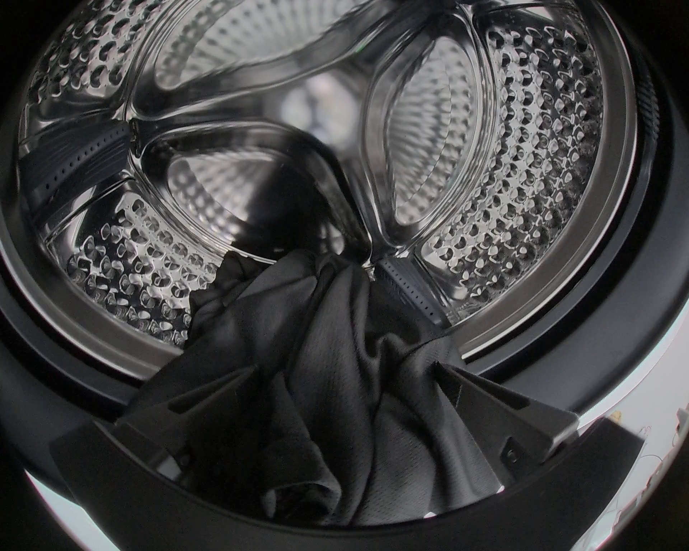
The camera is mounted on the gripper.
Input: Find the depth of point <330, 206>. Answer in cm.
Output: 24.8 centimeters
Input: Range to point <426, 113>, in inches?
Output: 7.2 inches
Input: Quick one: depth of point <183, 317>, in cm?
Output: 16.7 centimeters
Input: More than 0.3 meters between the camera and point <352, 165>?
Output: No
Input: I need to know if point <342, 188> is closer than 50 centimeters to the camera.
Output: Yes
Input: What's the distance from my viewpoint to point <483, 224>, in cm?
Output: 22.8 centimeters
